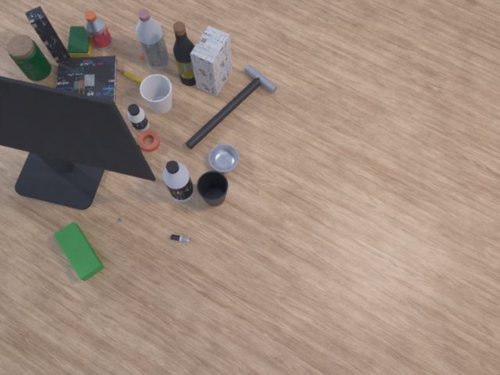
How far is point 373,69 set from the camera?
1391 mm

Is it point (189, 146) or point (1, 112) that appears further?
point (189, 146)

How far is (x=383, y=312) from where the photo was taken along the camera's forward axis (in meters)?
1.16

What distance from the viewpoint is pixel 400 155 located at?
1.30m

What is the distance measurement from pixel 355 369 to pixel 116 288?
0.62 metres

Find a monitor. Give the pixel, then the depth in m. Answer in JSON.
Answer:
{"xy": [66, 138], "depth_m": 0.978}

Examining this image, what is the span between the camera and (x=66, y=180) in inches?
49.68

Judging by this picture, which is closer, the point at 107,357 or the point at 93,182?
the point at 107,357

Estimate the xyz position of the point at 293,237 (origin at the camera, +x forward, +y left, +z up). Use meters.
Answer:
(1.220, -0.114, -0.131)

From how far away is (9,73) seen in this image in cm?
138.6

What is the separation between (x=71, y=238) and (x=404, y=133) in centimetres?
95.1

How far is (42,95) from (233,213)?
1.934 ft

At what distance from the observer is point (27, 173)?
126.8 centimetres

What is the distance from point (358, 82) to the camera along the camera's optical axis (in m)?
1.38

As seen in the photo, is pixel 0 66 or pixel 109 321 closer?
pixel 109 321

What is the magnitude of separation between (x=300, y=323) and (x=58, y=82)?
3.172 ft

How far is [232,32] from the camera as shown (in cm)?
143.6

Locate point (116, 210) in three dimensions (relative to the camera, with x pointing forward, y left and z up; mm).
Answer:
(1244, 358, -62)
